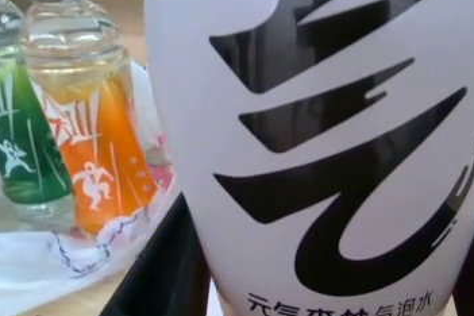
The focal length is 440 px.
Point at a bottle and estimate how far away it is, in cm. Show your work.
Location: (76, 54)
Edge pixels: (41, 101), (130, 73)
Span in pixels = sqrt((130 - 41)^2 + (101 - 73)^2) = 93 px
Real span ≈ 6.4 cm
Distance = focal length * real span / span in pixels = 440 * 6.4 / 93 = 30.3 cm
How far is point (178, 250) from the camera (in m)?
0.096
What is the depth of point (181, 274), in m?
0.089
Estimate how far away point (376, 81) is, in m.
0.061
